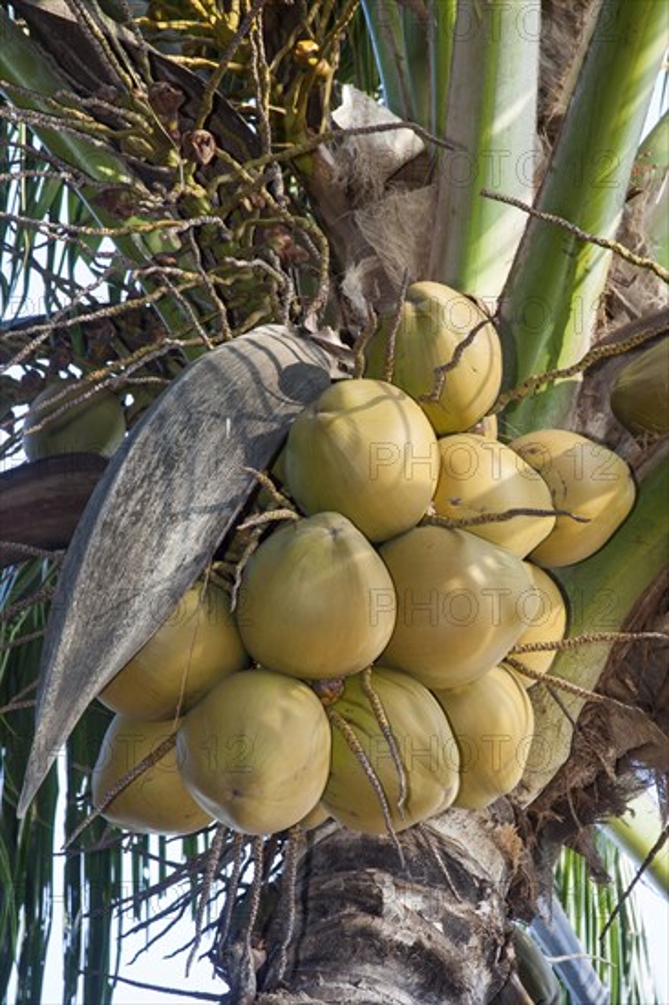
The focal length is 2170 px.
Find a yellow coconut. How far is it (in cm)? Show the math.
Position in the image: (317, 600)
Edges: (304, 677), (329, 514)
Apparent size = √((329 − 304)² + (677 − 514)²) = 165 px
Real size ≈ 19.6 cm
Depth = focal length × real size ÷ apparent size = 2170 × 19.6 ÷ 165 = 257.8 cm
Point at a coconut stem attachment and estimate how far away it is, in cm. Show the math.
Position in the image: (498, 518)
Edges: (421, 521), (587, 518)
Apparent size = √((587 − 421)² + (521 − 518)²) = 166 px
Real size ≈ 20.7 cm
Depth = focal length × real size ÷ apparent size = 2170 × 20.7 ÷ 166 = 270.6 cm
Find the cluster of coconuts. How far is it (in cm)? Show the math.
Position in the image: (373, 607)
Edges: (181, 832), (499, 349)
Apparent size = √((499 − 181)² + (832 − 349)²) = 578 px
Real size ≈ 70.7 cm
Depth = focal length × real size ÷ apparent size = 2170 × 70.7 ÷ 578 = 265.4 cm
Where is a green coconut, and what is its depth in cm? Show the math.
Position in the image: (412, 750)
Edges: (384, 832), (399, 673)
Apparent size = √((399 − 384)² + (832 − 673)²) = 160 px
Real size ≈ 19.5 cm
Depth = focal length × real size ÷ apparent size = 2170 × 19.5 ÷ 160 = 264.5 cm
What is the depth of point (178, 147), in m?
3.175
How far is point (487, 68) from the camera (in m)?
3.381
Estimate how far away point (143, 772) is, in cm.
268.7
